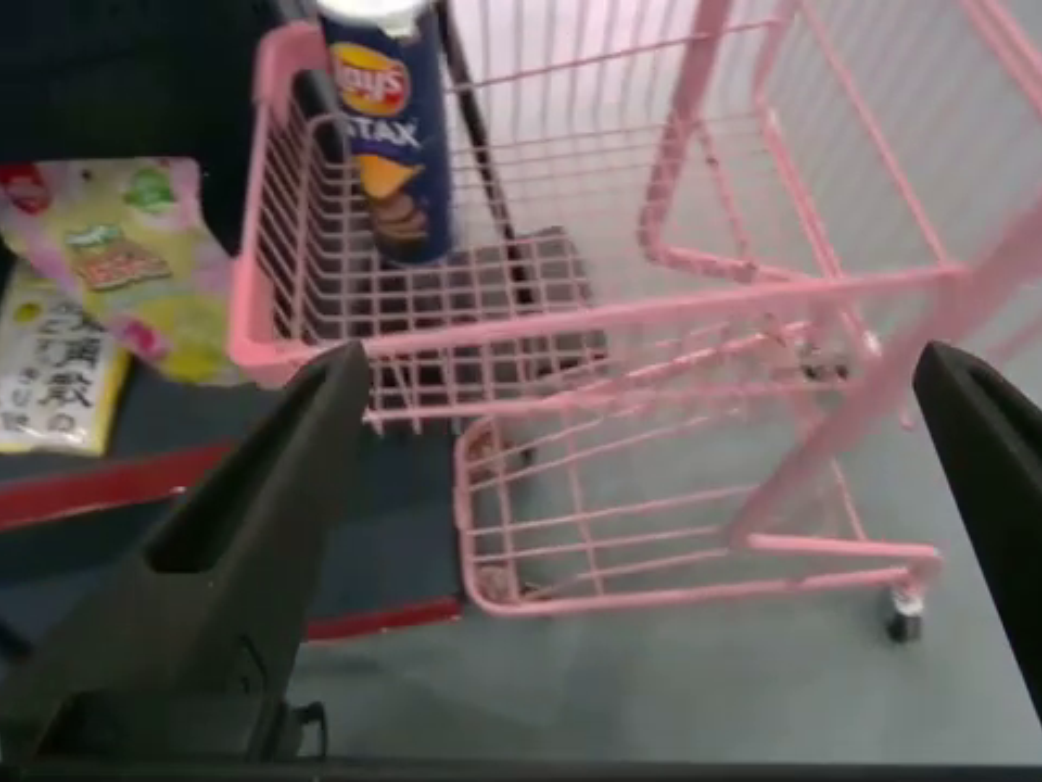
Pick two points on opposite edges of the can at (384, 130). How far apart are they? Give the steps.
True span: about 6.5 cm
Edges: (347, 138), (445, 119)
Span in pixels = sqrt((445 - 347)^2 + (138 - 119)^2) = 100 px
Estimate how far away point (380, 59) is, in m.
0.403
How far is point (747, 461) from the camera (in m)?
1.064
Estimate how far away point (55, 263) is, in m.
0.538
